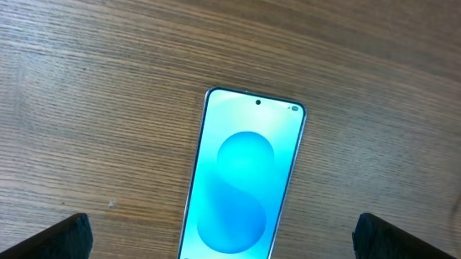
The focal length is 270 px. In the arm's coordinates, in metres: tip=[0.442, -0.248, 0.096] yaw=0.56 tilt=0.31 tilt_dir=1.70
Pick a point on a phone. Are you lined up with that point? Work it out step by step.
Phone: at (253, 123)
Going straight down, the gripper lands at: (205, 157)
Error right in the picture ≈ 0.032 m
Error up in the picture ≈ 0.023 m
Picture right, in the arm's axes = (cos(yaw), sin(yaw)) = (cos(0.56), sin(0.56)) = (0.847, 0.531)
Picture up, in the arm's axes = (-sin(yaw), cos(yaw)) = (-0.531, 0.847)
Move = error right · picture right + error up · picture up = 0.032 · (0.847, 0.531) + 0.023 · (-0.531, 0.847) = (0.015, 0.036) m
New position = tip + move = (0.442, -0.248) + (0.015, 0.036) = (0.457, -0.212) m
Distance to move = √(0.015² + 0.036²) = 0.039 m
Lined up (within 0.02 m)? 0.039 ≥ 0.02, so no
